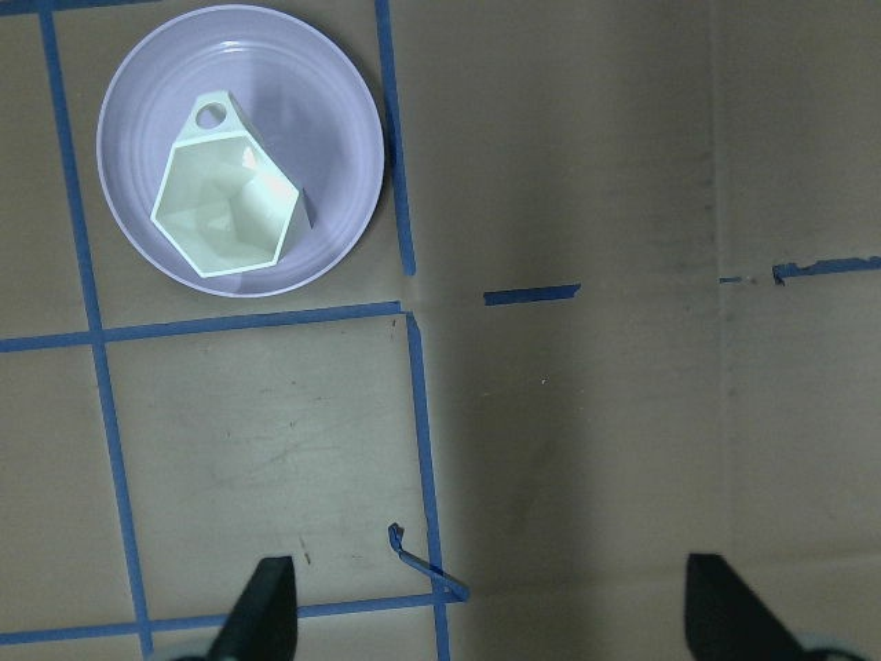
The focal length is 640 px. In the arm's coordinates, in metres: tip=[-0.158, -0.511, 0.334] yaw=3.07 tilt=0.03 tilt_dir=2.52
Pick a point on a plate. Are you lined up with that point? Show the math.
Plate: at (298, 88)
Spot straight below the gripper: (450, 354)
Error right in the image ≈ -0.109 m
Error up in the image ≈ 0.199 m
Image right, in the arm's axes = (cos(yaw), sin(yaw)) = (cos(3.07), sin(3.07)) = (-0.997, 0.072)
Image up, in the arm's axes = (-sin(yaw), cos(yaw)) = (-0.072, -0.997)
Move = error right × image right + error up × image up = -0.109 × (-0.997, 0.072) + 0.199 × (-0.072, -0.997) = (0.094, -0.206) m
Target = tip + move = (-0.158, -0.511) + (0.094, -0.206) = (-0.064, -0.717) m
Length of the move = √(0.094² + (-0.206)²) = 0.226 m
Lined up (within 0.02 m)? 0.226 ≥ 0.02, so no
